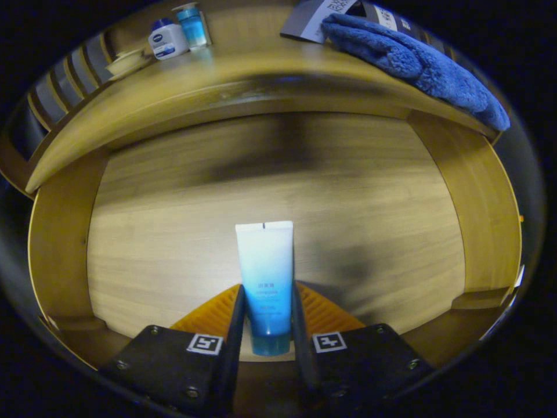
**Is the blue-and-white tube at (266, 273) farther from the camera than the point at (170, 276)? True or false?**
false

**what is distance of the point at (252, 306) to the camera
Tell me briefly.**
11.8 cm, roughly.

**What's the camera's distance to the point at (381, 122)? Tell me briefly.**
Estimated at 23.1 cm.

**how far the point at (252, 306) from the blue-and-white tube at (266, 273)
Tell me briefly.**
Around 3.1 cm.

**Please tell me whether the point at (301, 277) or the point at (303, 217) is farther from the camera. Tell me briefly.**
Probably the point at (303, 217).

